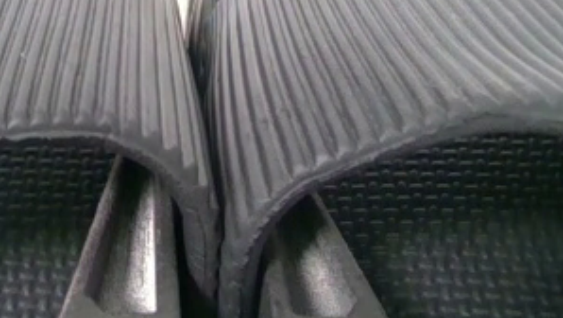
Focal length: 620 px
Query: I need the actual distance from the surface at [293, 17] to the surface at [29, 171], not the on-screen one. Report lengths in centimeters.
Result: It's about 5.1 cm.
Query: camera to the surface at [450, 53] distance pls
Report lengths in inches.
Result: Its depth is about 3.0 in.
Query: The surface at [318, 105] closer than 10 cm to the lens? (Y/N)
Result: Y.
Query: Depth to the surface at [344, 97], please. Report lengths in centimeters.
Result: Its depth is about 7.5 cm.
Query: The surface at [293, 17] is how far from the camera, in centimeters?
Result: 9.1 cm from the camera.
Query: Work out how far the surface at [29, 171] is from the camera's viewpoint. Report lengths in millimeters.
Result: Approximately 101 mm.
